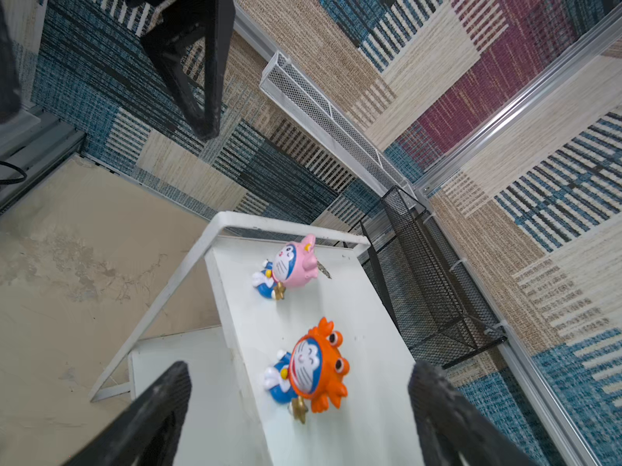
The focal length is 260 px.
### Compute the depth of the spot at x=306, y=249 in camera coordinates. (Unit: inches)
6.5 inches

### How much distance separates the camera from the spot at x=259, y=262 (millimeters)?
201 millimeters

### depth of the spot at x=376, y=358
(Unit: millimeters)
233 millimeters

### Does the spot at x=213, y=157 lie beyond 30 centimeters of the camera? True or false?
True

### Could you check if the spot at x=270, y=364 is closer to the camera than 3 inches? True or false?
False

